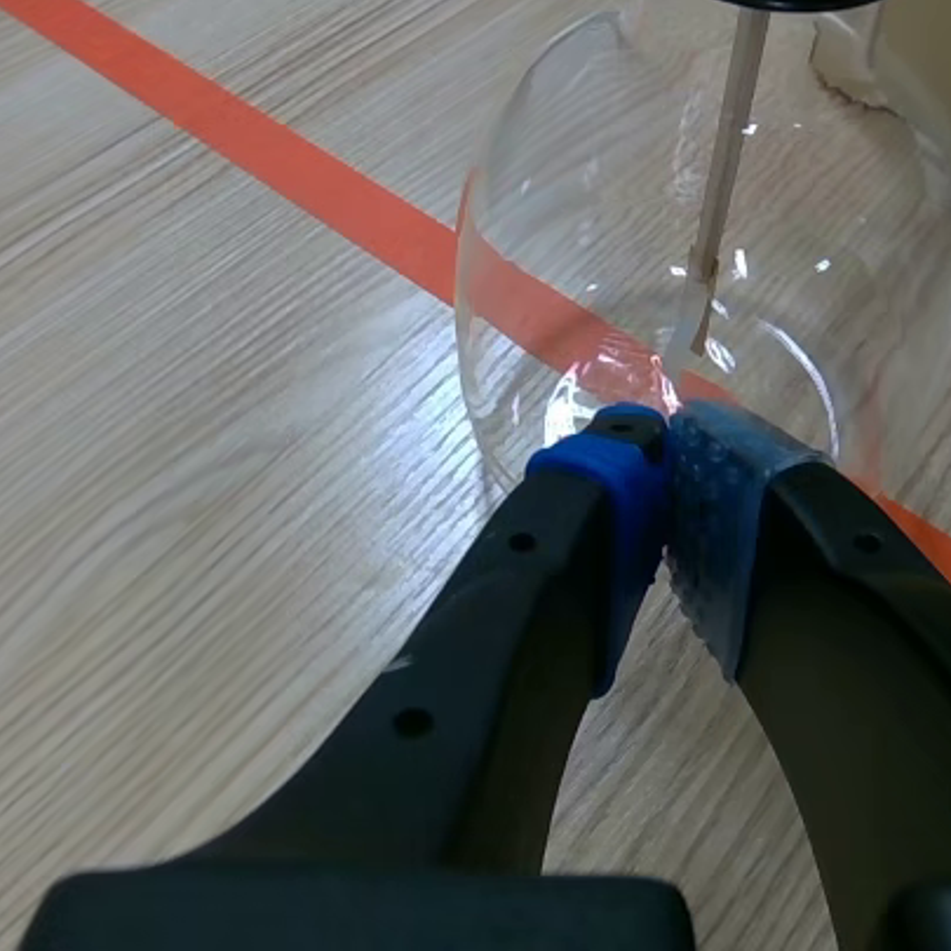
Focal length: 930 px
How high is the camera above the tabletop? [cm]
Around 17.8 cm
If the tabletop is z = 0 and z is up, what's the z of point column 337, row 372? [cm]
Around 0.0 cm
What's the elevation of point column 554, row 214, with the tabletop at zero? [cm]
Around 7.7 cm
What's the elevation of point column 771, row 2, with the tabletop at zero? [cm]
Around 11.6 cm
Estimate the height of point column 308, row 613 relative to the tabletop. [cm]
Around 0.0 cm
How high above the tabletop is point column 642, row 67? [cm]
Around 10.1 cm
